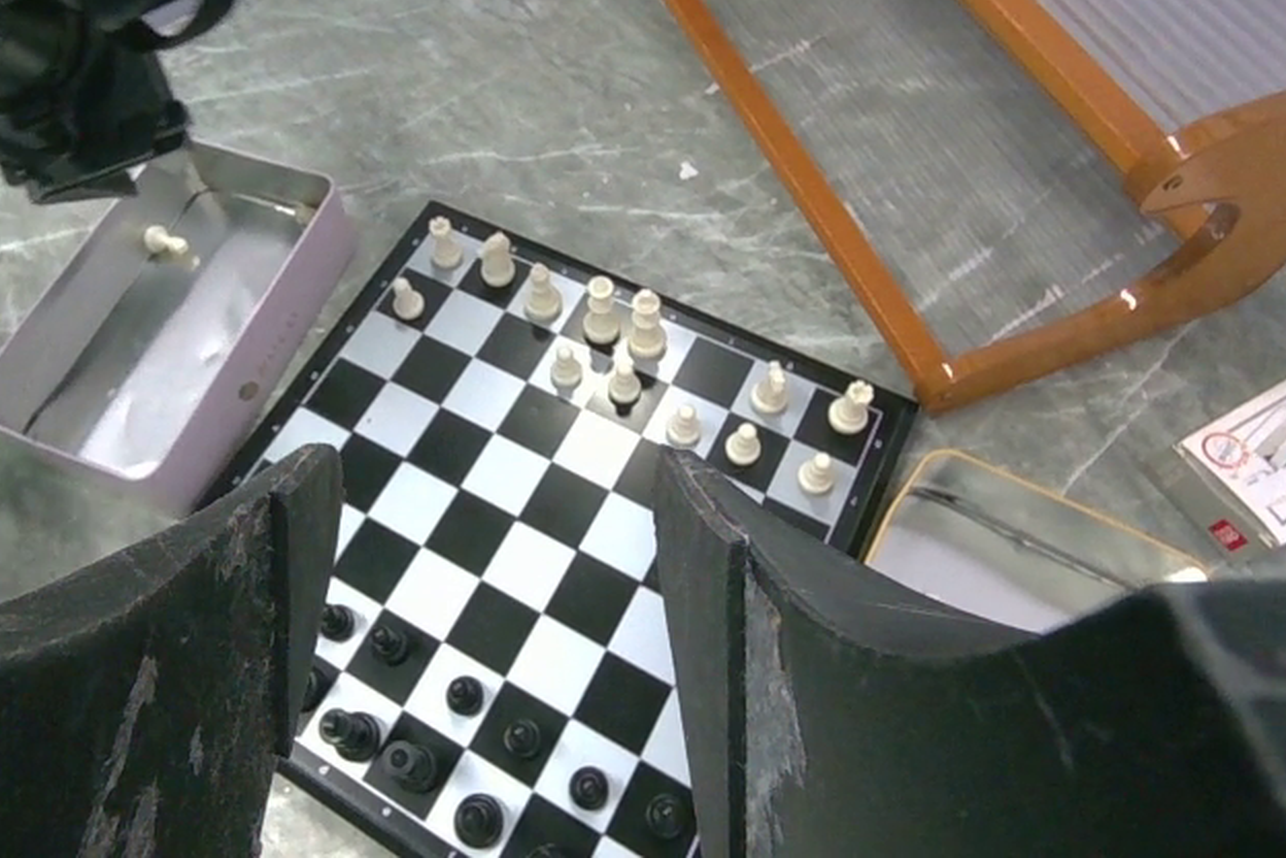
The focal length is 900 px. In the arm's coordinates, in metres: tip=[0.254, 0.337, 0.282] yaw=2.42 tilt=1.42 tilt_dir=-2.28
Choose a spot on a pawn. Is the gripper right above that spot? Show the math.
Pawn: at (747, 444)
Going straight down, the gripper lands at: (559, 730)
Gap right in the image ≈ 0.089 m
Gap up in the image ≈ 0.122 m
Image right, in the arm's axes = (cos(yaw), sin(yaw)) = (cos(2.42), sin(2.42)) = (-0.751, 0.661)
Image up, in the arm's axes = (-sin(yaw), cos(yaw)) = (-0.661, -0.751)
Move = gap right × image right + gap up × image up = 0.089 × (-0.751, 0.661) + 0.122 × (-0.661, -0.751) = (-0.147, -0.033) m
New position = tip + move = (0.254, 0.337) + (-0.147, -0.033) = (0.107, 0.304) m
Length of the move = √((-0.147)² + (-0.033)²) = 0.151 m
Lined up (within 0.02 m)? 0.151 ≥ 0.02, so no
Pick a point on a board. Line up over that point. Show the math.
Board: at (497, 465)
Going straight down, the gripper lands at: (559, 730)
Gap right in the image ≈ -0.029 m
Gap up in the image ≈ 0.119 m
Image right, in the arm's axes = (cos(yaw), sin(yaw)) = (cos(2.42), sin(2.42)) = (-0.751, 0.661)
Image up, in the arm's axes = (-sin(yaw), cos(yaw)) = (-0.661, -0.751)
Move = gap right × image right + gap up × image up = -0.029 × (-0.751, 0.661) + 0.119 × (-0.661, -0.751) = (-0.057, -0.109) m
New position = tip + move = (0.254, 0.337) + (-0.057, -0.109) = (0.197, 0.228) m
Length of the move = √((-0.057)² + (-0.109)²) = 0.123 m
Lined up before moving (within 0.02 m)? 0.123 ≥ 0.02, so no
